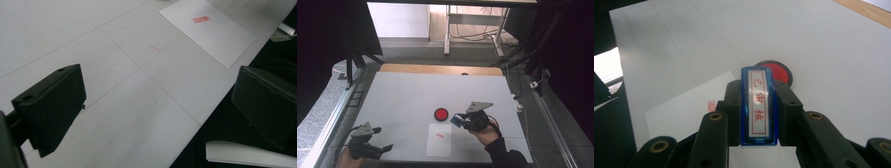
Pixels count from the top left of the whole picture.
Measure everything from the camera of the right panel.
Question: How far into the scene is the blue stamp @ x=758, y=105, counting from the camera? Report lengths in mm. Answer in JSON.
Answer: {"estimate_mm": 82}

Question: Who's closer to the camera, pixel x=812, y=39 or pixel x=782, y=7? Answer in JSON.
Answer: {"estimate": "pixel x=812, y=39"}

Question: Which is at less depth: pixel x=827, y=91 or pixel x=772, y=16? Answer in JSON.
Answer: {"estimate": "pixel x=827, y=91"}

